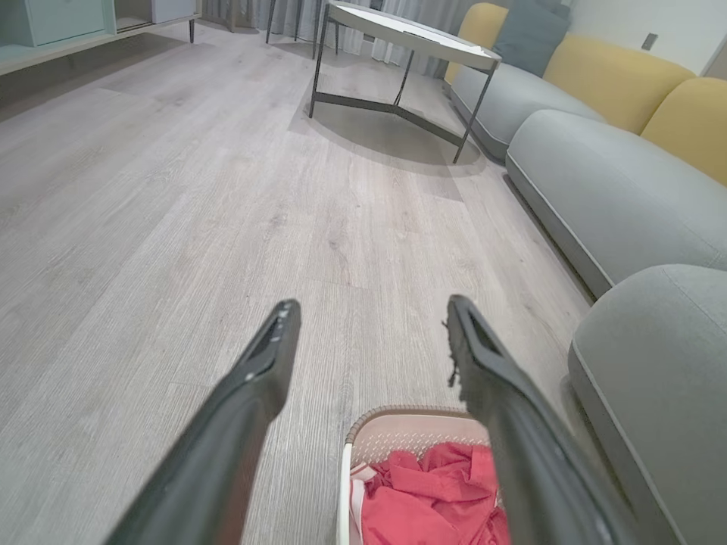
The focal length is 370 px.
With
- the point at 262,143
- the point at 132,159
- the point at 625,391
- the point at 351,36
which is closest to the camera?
the point at 625,391

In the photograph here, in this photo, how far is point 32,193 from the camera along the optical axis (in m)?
0.882

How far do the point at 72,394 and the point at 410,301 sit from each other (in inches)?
25.50

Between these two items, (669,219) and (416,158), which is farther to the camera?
(416,158)

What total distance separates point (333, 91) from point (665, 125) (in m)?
1.718

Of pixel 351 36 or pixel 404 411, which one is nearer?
pixel 404 411

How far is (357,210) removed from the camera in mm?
1162

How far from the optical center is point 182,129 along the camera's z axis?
1.312m

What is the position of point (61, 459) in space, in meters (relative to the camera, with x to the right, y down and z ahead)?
(-0.399, 0.248, 0.497)

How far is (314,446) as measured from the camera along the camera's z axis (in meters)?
0.579

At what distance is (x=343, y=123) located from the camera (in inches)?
69.72

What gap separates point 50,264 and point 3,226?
17.3cm

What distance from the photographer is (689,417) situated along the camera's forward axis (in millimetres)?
482

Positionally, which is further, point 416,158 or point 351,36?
point 351,36

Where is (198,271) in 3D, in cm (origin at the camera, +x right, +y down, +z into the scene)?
(-35.5, -0.4, 81.0)

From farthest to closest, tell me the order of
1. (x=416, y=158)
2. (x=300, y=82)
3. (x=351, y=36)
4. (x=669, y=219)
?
(x=351, y=36) > (x=300, y=82) > (x=416, y=158) > (x=669, y=219)

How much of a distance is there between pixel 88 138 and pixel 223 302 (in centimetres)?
80.4

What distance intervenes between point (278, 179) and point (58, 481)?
36.35 inches

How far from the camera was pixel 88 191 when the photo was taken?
0.929 meters

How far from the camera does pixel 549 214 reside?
1285 mm

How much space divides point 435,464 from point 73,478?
478mm

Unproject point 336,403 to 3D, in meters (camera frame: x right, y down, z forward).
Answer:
(-0.046, 0.224, 0.642)

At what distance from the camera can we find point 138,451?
0.524 metres
